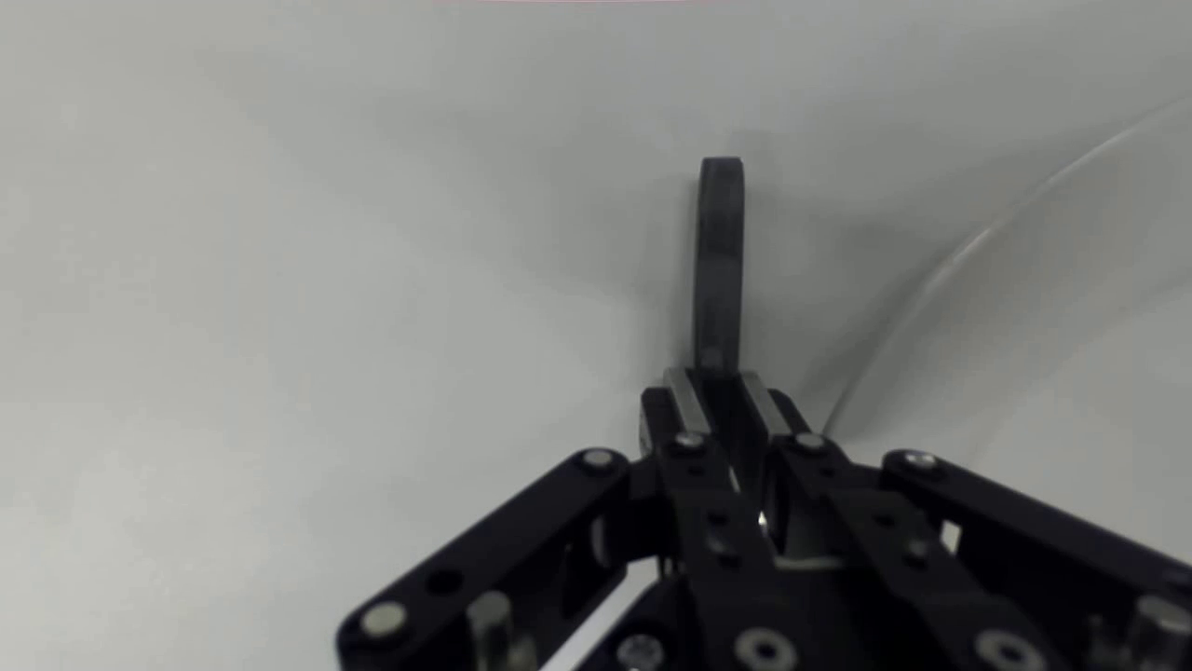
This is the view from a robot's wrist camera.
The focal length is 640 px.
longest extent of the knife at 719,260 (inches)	2.1
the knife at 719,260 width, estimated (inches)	0.5
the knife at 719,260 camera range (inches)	6.2
